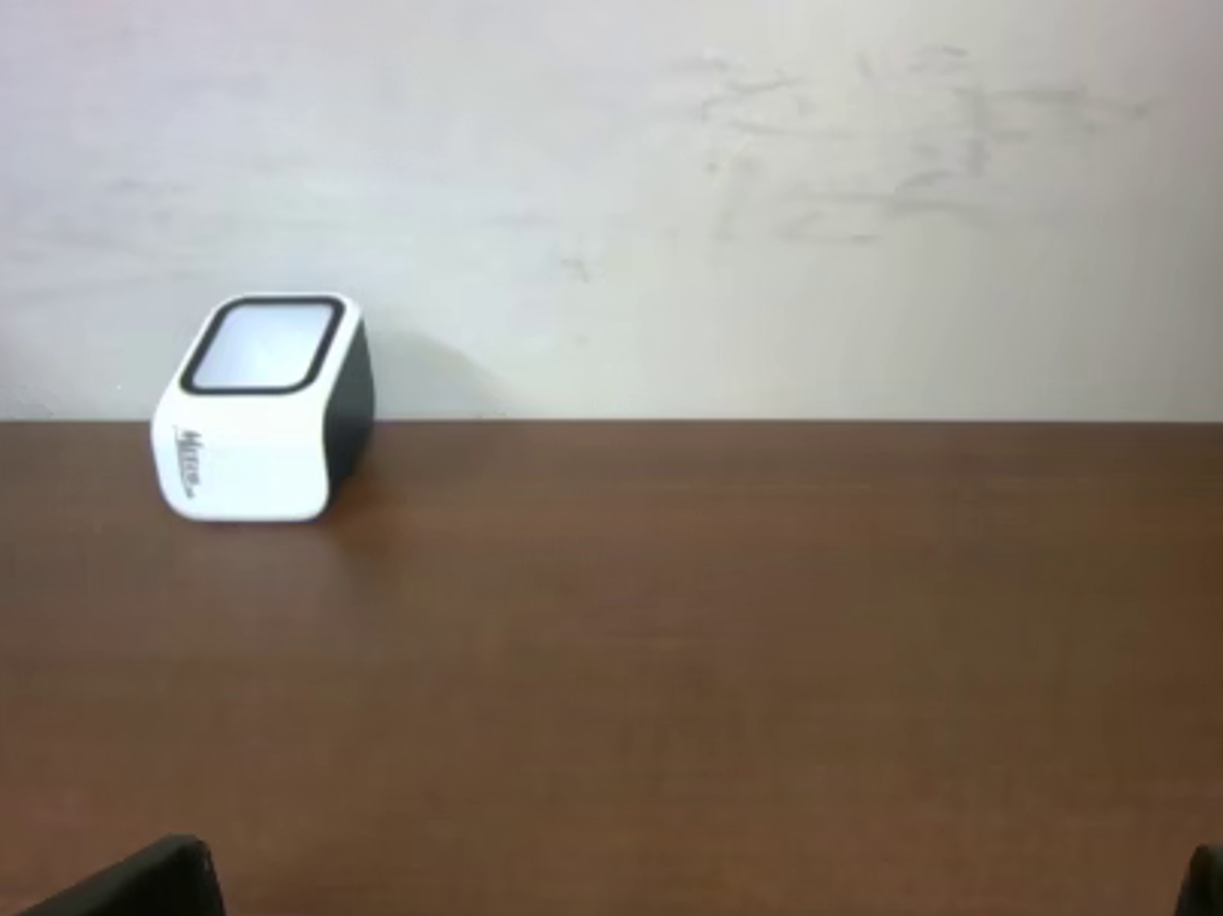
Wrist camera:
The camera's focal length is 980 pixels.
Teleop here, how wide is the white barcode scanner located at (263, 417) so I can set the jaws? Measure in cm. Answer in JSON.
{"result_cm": 11.2}
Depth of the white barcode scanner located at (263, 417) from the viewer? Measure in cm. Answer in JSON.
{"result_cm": 49.4}
